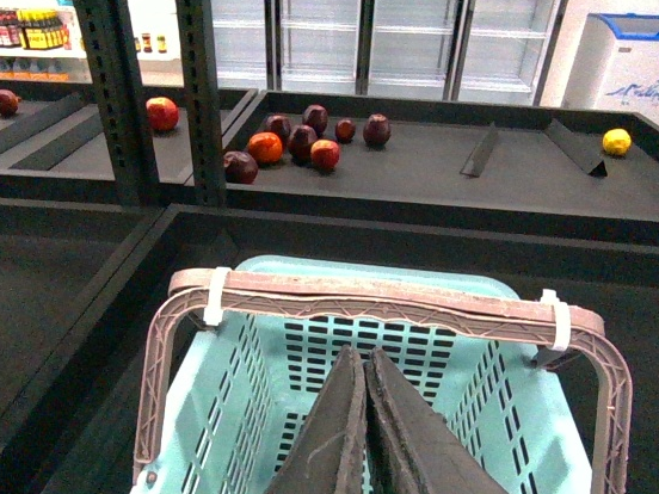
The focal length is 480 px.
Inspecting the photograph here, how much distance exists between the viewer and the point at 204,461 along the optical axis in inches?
13.71

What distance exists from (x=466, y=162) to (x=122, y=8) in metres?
0.87

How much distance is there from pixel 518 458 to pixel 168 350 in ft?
0.87

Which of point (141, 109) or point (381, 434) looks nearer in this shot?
point (381, 434)

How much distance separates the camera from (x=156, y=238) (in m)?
0.77

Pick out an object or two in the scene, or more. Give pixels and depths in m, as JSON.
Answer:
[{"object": "handle", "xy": [389, 306], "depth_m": 0.275}, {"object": "basket", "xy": [222, 409], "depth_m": 0.388}]

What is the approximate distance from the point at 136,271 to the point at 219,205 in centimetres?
22.3

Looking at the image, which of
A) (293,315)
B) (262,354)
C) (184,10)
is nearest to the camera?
(293,315)

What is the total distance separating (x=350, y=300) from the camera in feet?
0.90

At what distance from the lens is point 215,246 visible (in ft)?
2.70

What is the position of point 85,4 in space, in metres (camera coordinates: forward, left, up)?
(0.682, 0.352, 0.350)

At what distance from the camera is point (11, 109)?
1.45 metres

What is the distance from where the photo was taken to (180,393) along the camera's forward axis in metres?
0.33

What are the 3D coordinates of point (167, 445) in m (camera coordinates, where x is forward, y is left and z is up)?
(0.294, 0.102, -0.126)

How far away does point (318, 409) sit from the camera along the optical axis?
0.09 metres

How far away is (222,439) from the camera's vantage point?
386 mm

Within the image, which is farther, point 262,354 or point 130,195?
point 130,195

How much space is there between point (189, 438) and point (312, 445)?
296 mm
